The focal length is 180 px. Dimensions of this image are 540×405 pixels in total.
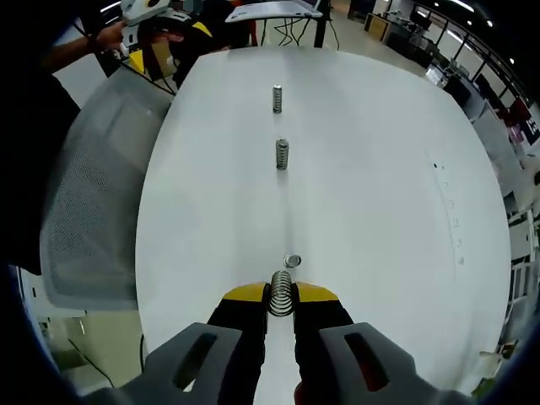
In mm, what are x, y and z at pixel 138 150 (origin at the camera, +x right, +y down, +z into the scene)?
(-283, -114, 272)

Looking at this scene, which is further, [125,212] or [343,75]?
[343,75]

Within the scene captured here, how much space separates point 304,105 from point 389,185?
212 millimetres

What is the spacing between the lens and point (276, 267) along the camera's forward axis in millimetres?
211

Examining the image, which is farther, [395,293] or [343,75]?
[343,75]

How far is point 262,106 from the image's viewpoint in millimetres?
299

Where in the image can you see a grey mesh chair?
[93,185]

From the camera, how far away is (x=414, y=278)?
201 millimetres

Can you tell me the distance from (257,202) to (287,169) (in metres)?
0.065

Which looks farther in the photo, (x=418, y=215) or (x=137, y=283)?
(x=418, y=215)

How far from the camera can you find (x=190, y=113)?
29.7cm

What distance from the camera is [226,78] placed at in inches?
13.32

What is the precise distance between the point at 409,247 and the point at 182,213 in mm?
346

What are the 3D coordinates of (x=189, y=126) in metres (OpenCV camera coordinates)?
(-0.166, -0.151, 0.284)

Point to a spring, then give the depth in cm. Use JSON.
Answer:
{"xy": [280, 283], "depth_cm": 11.9}

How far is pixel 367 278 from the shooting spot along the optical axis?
20.5 cm

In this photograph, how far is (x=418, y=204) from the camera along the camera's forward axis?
0.790 ft

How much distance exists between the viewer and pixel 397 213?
0.236 m

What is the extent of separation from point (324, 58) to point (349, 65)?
3.13 inches
